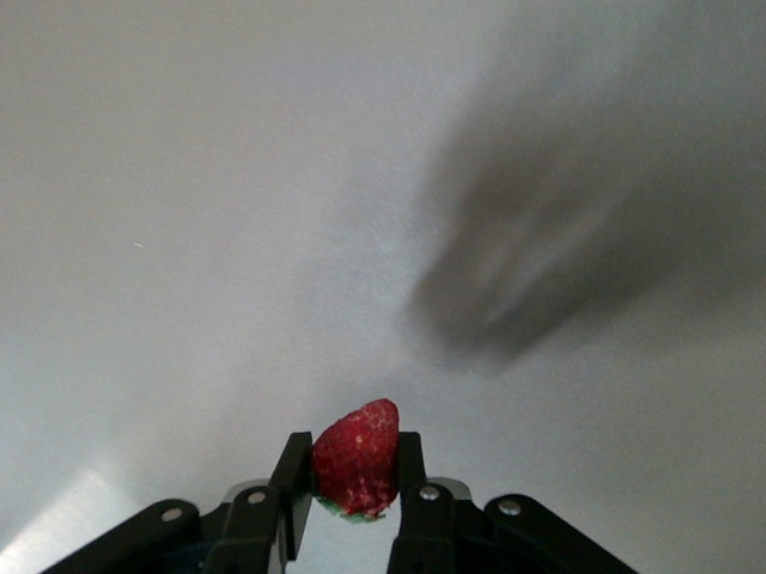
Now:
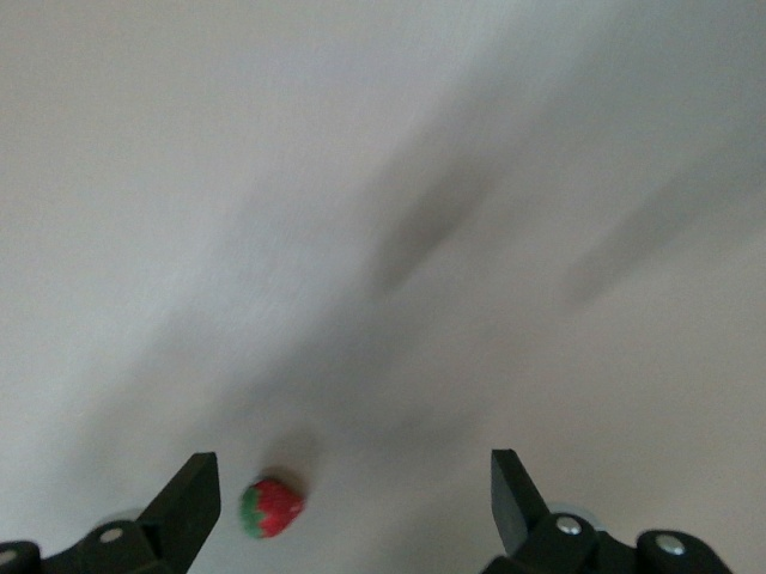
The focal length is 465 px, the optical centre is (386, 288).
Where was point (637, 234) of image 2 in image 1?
out of view
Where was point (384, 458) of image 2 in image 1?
[561, 258]
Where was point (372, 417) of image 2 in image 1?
[533, 174]
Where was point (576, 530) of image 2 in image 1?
on the gripper
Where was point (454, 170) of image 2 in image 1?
out of view
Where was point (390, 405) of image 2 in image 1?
[565, 140]
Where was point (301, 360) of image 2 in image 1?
[394, 81]
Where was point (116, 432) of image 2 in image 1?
[185, 274]
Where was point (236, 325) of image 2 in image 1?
[286, 41]
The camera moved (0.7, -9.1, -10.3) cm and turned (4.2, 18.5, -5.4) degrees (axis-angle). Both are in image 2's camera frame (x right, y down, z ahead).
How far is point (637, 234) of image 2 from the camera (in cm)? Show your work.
In image 1: out of view, so can't triangulate
Estimated depth ≈ 19.5 cm
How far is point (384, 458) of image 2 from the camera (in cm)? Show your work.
In image 1: (561, 258)
Lens distortion: small
With the camera's turn undone = (561, 258) rotated by (-4.2, -18.5, 5.4) degrees = (404, 302)
Parallax in y = 302 − 458 = -156 px
Pixels from centre = 302 − 288 = 14 px
Depth = (focal length × move down − pixels from centre × move ahead) ÷ parallax = (465 × (-9.1) − 14 × (-10.3)) ÷ (-156) = (-4231.5 − (-144.2)) ÷ (-156) = -4087.3 ÷ (-156) = 26.2 cm
